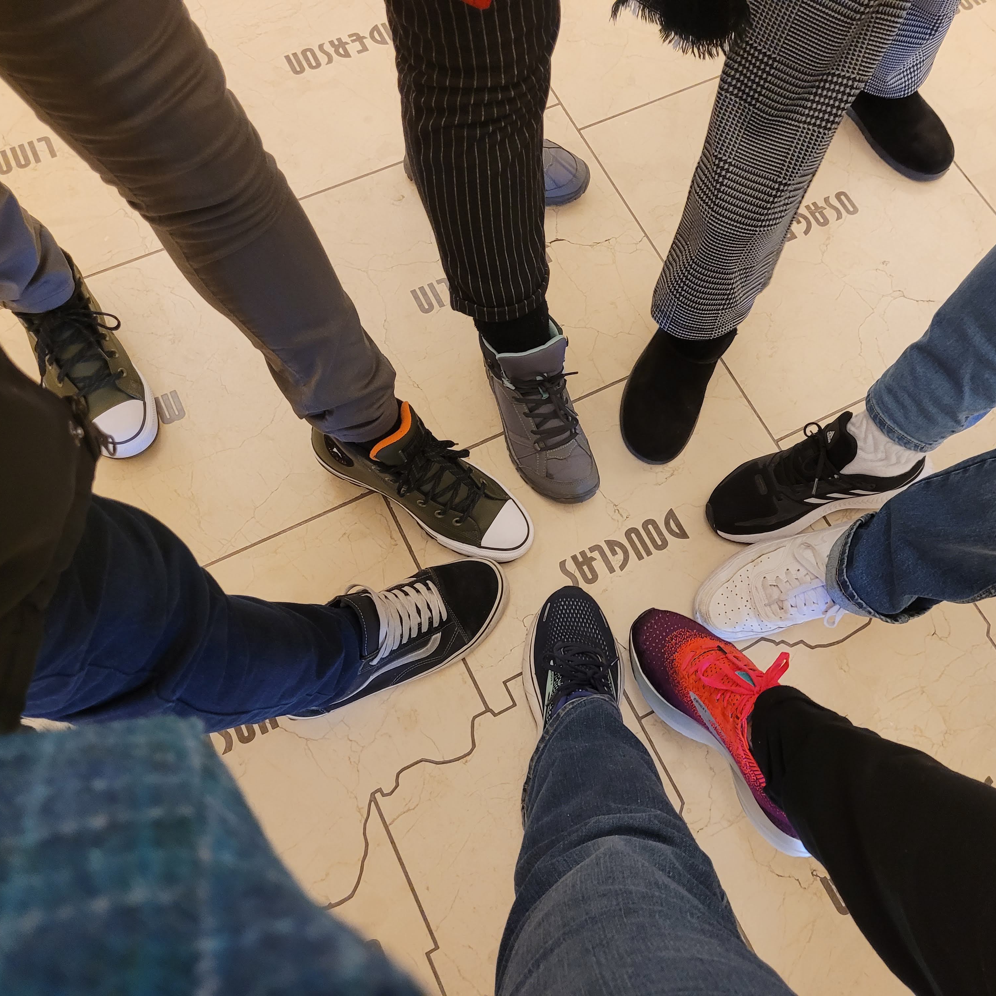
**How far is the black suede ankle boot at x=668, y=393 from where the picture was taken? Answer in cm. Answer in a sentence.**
Along the camera's viewing axis, the black suede ankle boot at x=668, y=393 is 103.6 cm out.

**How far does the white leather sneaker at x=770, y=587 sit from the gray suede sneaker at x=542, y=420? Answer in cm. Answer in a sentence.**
The straight-line distance between the gray suede sneaker at x=542, y=420 and the white leather sneaker at x=770, y=587 is 32.0 cm.

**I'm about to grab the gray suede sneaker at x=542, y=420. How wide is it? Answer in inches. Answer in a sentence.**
The real width of the gray suede sneaker at x=542, y=420 is roughly 3.4 in.

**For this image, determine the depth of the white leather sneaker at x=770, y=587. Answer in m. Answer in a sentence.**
The estimated depth of the white leather sneaker at x=770, y=587 from the camera is 0.953 m.

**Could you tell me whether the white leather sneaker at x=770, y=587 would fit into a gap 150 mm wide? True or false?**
True

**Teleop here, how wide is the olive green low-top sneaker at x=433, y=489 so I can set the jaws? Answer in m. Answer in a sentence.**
The real-world width of the olive green low-top sneaker at x=433, y=489 is close to 0.098 m.

